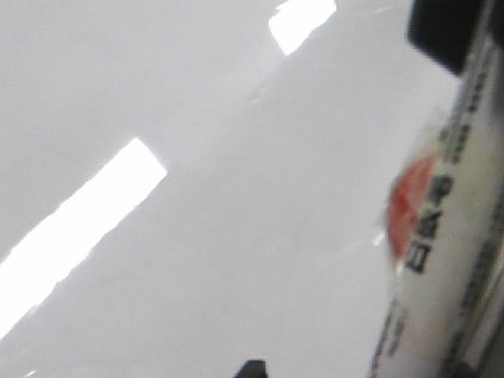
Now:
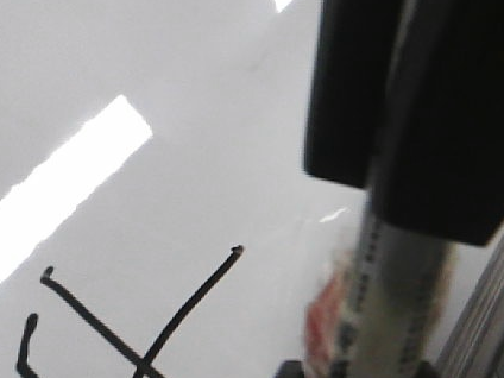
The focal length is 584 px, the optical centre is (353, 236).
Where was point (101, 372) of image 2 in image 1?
[124, 359]
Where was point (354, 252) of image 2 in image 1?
moved
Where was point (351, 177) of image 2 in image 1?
moved
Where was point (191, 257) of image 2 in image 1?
[205, 259]
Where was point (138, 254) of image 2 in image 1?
[158, 257]
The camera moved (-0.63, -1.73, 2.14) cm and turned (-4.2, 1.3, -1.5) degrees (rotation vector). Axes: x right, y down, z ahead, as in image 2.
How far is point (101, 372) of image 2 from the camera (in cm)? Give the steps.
Same point in image 1: (124, 359)
Lens distortion: small
Without the rotation = (124, 359) rotated by (4.2, -1.3, 1.5) degrees = (109, 310)
Parallax in y = 310 - 372 = -62 px
Pixels from centre = 310 - 236 = 74 px
Depth = (focal length * move down - pixels from centre * move ahead) / parallax = (584 * (-1.73) - 74 * 2.14) / (-62) = (-1010.32 - 158.36) / (-62) = -1168.68 / (-62) = 18.8 cm
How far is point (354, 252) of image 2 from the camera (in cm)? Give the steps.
Same point in image 1: it moved, so can't triangulate
Depth by eye ~ 9.9 cm
